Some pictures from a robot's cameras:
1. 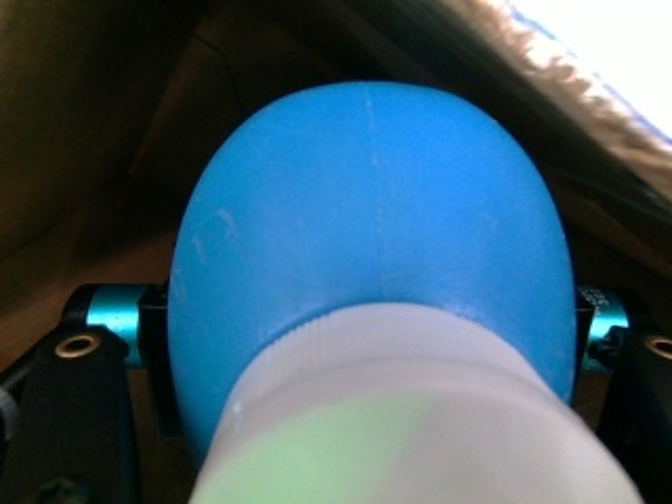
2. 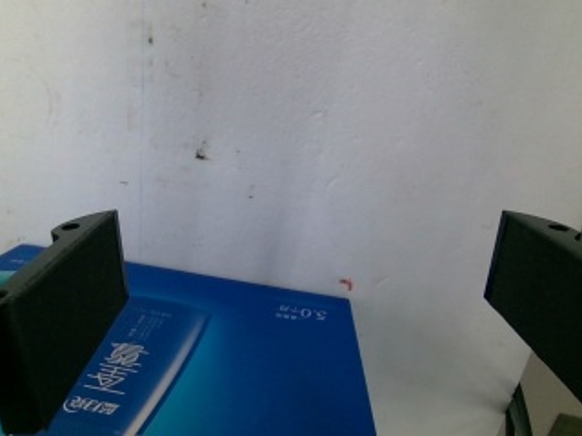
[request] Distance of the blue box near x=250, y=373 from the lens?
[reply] 19.8 cm
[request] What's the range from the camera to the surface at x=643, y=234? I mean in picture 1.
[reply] 8.7 cm
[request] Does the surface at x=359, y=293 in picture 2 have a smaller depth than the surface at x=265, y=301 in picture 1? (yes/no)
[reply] no
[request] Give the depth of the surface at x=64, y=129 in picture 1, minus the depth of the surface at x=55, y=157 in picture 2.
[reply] -15.6 cm
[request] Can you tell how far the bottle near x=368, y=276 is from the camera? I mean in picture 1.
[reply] 7.6 cm
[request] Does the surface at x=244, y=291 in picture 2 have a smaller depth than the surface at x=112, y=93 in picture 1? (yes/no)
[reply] no
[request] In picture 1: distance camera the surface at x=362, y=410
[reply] 5.5 cm
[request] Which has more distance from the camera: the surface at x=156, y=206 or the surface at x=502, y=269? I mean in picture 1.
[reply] the surface at x=156, y=206
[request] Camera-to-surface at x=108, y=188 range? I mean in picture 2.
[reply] 26.6 cm
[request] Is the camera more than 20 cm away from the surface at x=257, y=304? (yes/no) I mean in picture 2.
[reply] yes
